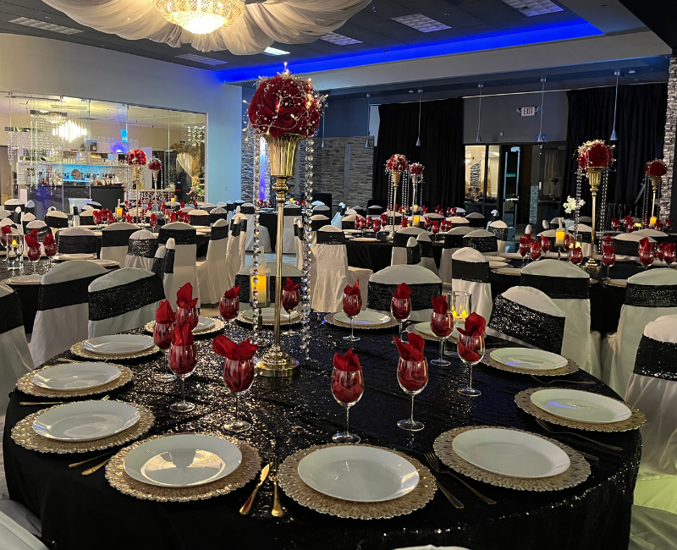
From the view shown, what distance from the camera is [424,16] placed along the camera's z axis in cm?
932

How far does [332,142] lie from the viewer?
15.9 meters

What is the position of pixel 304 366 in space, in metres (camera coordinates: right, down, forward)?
(-0.12, 0.31, 2.08)

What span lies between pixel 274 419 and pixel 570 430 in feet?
2.55

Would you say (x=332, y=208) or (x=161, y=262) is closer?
(x=161, y=262)

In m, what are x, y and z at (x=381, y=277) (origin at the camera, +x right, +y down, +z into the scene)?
(0.23, 0.02, 3.21)

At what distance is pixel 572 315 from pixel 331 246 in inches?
126

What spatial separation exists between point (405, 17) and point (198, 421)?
29.6ft

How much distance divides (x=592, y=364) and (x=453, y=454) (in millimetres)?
2388

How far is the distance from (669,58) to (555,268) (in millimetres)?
7926

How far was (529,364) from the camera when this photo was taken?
2109 millimetres

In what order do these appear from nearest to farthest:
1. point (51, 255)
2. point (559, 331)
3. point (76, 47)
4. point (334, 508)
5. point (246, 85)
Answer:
point (334, 508) < point (559, 331) < point (51, 255) < point (76, 47) < point (246, 85)

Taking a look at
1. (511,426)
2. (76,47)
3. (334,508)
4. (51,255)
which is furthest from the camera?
(76,47)

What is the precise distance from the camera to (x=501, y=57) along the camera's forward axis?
426 inches

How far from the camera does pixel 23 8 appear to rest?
923 cm

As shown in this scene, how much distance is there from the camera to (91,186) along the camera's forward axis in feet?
39.5

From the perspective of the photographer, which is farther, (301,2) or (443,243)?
(443,243)

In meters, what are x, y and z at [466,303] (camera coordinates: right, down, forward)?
(0.44, 0.10, 2.09)

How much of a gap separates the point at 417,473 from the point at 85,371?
1.14 m

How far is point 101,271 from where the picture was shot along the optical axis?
322 centimetres

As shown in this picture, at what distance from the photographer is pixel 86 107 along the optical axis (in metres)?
12.2

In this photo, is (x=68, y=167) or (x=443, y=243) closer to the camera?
(x=443, y=243)

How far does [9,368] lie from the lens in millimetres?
2457
